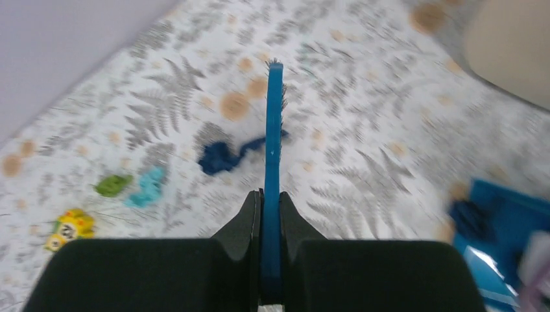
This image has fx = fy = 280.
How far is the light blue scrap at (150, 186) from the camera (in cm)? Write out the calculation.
Physical size: about 6.2 cm
Opposite edges: (137, 207), (162, 168)
Apparent size = sqrt((162 - 137)^2 + (207 - 168)^2) = 46 px
Distance from the camera = focal length * physical size / apparent size = 280 * 6.2 / 46 = 37.7 cm
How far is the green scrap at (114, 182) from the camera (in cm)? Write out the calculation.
Physical size: about 3.8 cm
Opposite edges: (101, 194), (123, 175)
Apparent size = sqrt((123 - 101)^2 + (194 - 175)^2) = 29 px
Distance from the camera = focal length * physical size / apparent size = 280 * 3.8 / 29 = 36.7 cm
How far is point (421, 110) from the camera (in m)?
0.33
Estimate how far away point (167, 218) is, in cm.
38.6
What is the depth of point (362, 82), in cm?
34.5
